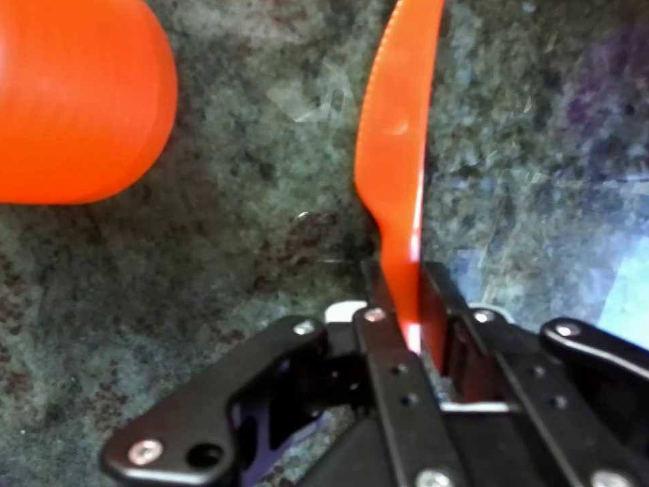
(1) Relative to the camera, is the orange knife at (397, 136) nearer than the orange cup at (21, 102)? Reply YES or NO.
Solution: NO
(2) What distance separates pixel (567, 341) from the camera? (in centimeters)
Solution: 11.9 centimeters
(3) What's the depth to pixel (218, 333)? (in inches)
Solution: 6.8 inches
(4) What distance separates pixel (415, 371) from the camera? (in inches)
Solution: 3.9 inches
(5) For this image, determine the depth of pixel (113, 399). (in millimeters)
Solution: 176 millimeters
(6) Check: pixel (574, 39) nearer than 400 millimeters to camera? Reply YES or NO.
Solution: YES
